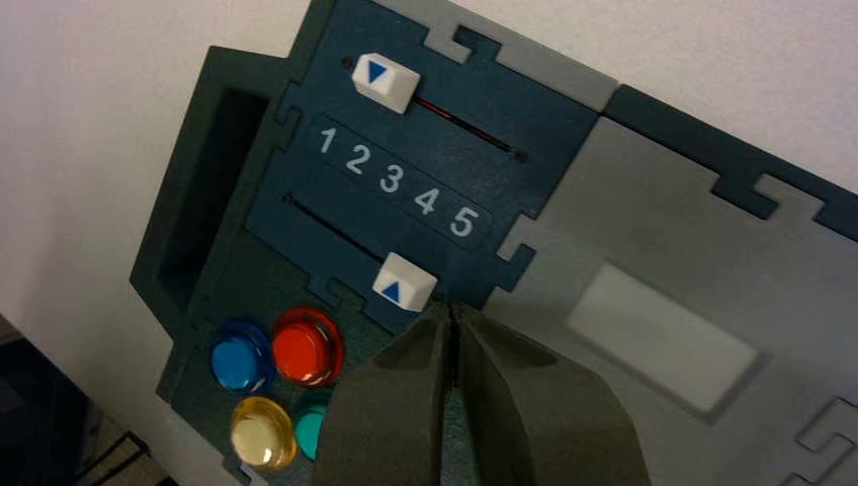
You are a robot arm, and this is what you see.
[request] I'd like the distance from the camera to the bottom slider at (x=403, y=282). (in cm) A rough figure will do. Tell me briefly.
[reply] Roughly 14 centimeters.
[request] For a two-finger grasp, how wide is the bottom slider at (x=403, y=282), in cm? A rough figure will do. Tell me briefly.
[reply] Around 2 centimeters, I'd say.
